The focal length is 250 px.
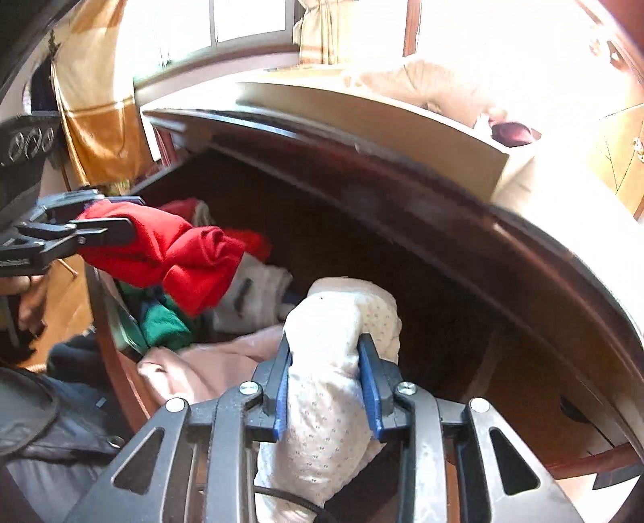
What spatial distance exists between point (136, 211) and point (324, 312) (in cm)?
11.8

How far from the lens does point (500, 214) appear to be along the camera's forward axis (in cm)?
9.0

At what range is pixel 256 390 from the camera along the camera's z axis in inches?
2.71

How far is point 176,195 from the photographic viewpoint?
0.273m

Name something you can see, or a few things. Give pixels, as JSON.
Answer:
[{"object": "drawer", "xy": [423, 302]}, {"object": "red underwear", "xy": [173, 253]}]

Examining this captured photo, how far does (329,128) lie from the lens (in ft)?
0.444

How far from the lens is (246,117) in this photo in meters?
0.173

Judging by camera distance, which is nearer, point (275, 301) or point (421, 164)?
point (421, 164)

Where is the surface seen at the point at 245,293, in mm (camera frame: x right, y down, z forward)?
(-61, 13, 183)

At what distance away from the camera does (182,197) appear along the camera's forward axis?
0.928 feet

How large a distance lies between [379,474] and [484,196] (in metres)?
0.186

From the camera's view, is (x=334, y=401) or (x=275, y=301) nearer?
(x=334, y=401)

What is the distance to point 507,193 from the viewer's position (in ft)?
0.286

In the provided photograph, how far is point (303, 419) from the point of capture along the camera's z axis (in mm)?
71

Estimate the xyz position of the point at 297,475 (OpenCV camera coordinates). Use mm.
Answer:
(-10, 71, 67)

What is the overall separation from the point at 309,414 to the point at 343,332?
0.098 ft

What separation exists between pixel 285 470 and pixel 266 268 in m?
0.153

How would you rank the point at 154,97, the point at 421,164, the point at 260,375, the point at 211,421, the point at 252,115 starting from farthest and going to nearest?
1. the point at 154,97
2. the point at 252,115
3. the point at 421,164
4. the point at 260,375
5. the point at 211,421
